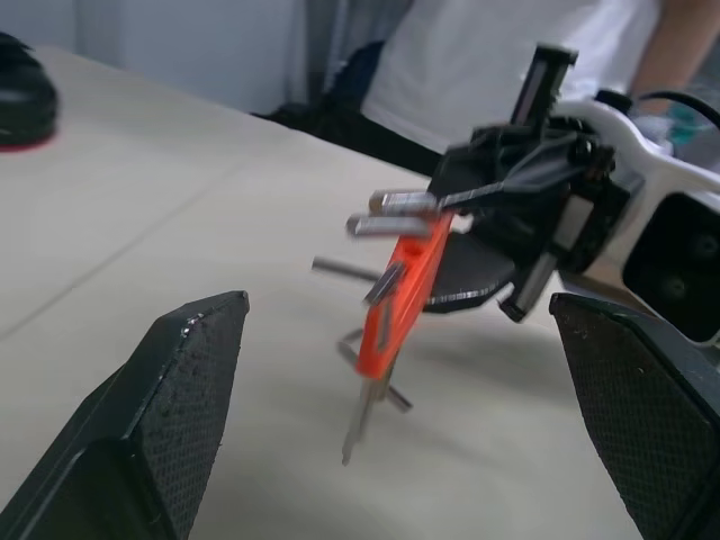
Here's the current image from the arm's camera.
> Does the spot at pixel (588, 195) appear closer to the camera than the spot at pixel (649, 424) in this picture?
No.
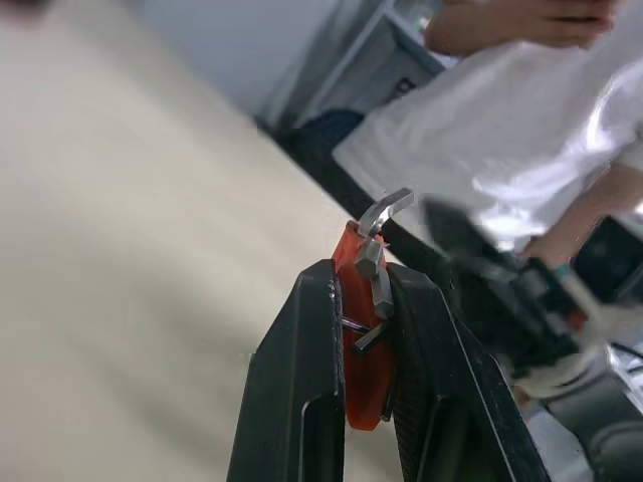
> Does the spot at pixel (374, 386) appear closer to the camera than the loose hex key @ (387, 212) in this picture?
Yes.
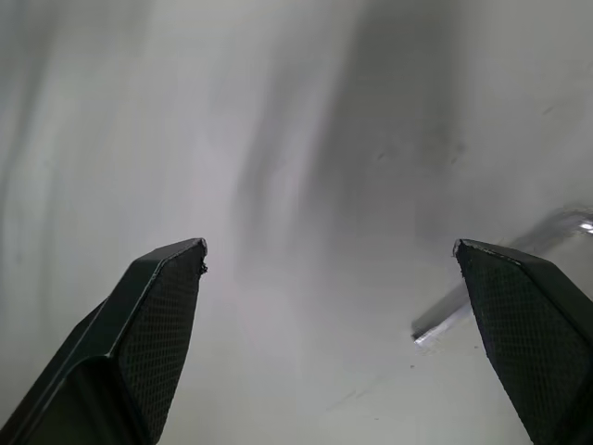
> Does the spot at pixel (321, 128) appear closer to the camera than the loose hex key @ (445, 315) in this picture?
No.
